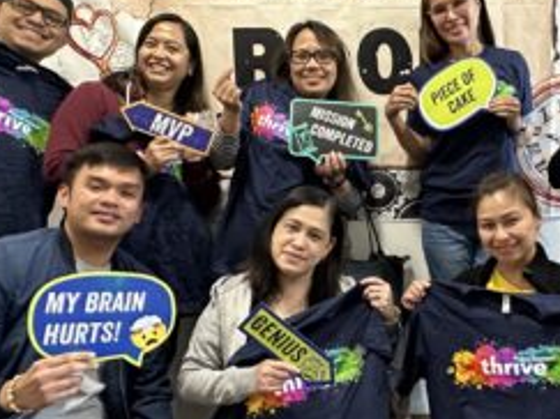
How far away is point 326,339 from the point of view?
5.61 ft

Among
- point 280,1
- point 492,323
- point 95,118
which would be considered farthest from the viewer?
point 280,1

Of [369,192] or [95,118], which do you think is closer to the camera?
[95,118]

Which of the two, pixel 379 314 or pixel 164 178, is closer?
pixel 379 314

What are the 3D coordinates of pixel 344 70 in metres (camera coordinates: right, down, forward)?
(0.21, -0.44, 2.09)

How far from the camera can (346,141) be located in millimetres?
1950

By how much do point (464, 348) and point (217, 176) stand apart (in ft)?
3.35

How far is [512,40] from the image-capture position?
2347 mm

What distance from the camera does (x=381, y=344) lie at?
1.70 meters

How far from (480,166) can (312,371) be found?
816 mm

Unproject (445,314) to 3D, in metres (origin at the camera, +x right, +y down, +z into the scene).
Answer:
(0.42, 0.26, 1.65)

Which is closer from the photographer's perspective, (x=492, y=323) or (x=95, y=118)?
(x=492, y=323)

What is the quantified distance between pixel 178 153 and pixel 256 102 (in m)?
0.35

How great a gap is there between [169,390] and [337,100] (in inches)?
37.7

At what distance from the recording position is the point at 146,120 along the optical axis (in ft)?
6.14

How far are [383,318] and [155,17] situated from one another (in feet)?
4.06

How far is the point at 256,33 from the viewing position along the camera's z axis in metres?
2.43

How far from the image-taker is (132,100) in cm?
207

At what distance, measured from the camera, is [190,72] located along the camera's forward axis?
2.04m

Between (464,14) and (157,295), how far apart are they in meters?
1.19

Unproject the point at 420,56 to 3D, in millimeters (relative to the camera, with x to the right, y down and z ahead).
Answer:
(494, -537, 2246)

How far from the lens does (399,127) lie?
7.01 feet

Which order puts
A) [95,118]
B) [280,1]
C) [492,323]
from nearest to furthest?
[492,323]
[95,118]
[280,1]
